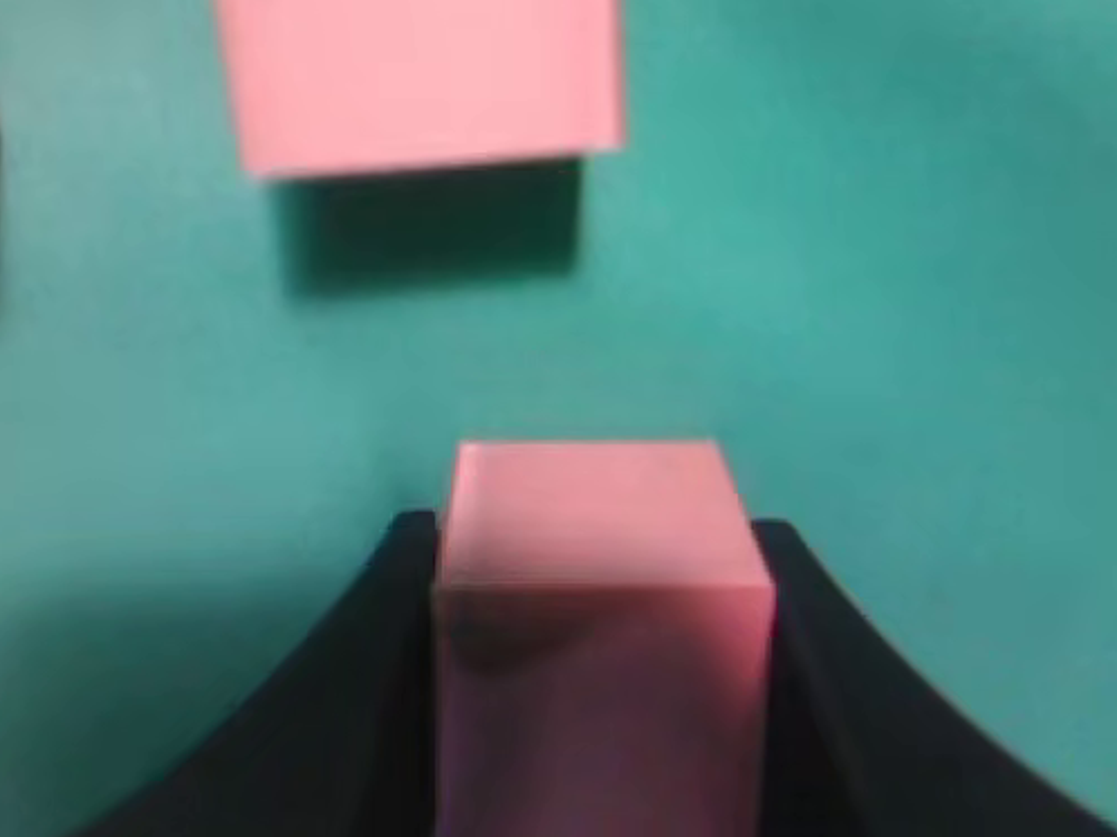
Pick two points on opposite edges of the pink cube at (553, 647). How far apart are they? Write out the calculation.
Real size ~ 2.9 cm
Opposite edges: (438, 647), (768, 647)
Size in pixels = 768 - 438 = 330 px
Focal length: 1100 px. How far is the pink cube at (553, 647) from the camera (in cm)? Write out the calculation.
Distance from the camera = focal length * real size / size in pixels = 1100 * 2.9 / 330 = 9.7 cm
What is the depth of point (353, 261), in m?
0.118
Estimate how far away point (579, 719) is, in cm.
9.9
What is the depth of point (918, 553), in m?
0.138
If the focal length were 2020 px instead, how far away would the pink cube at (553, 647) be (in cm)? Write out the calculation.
Distance from the camera = focal length * real size / size in pixels = 2020 * 2.9 / 330 = 17.8 cm
